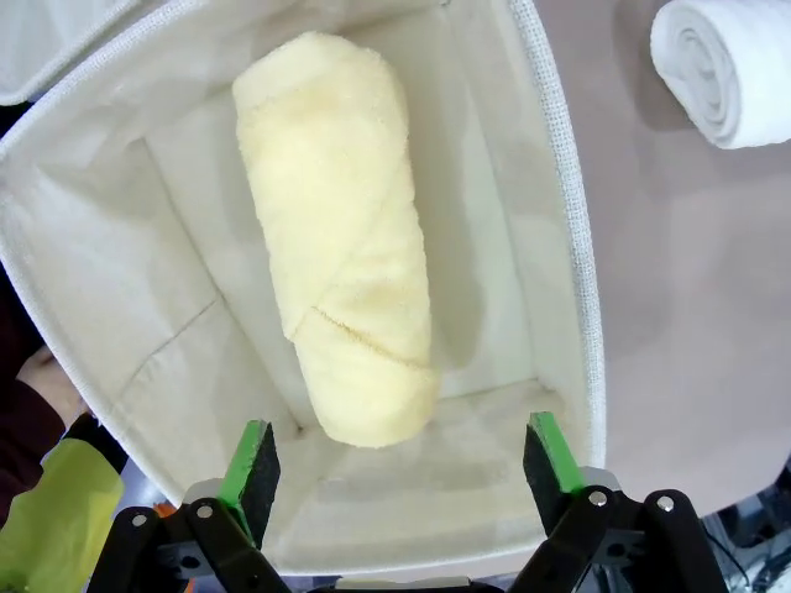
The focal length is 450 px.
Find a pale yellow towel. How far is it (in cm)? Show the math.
Location: (340, 241)
Opposite edges: (268, 250), (422, 230)
Apparent span = √((422 - 268)² + (250 - 230)²) = 155 px
Real span ≈ 7.9 cm
Depth = focal length × real span / apparent span = 450 × 7.9 / 155 = 22.9 cm
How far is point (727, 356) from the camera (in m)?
0.309
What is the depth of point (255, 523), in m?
0.105
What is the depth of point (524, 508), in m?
0.234
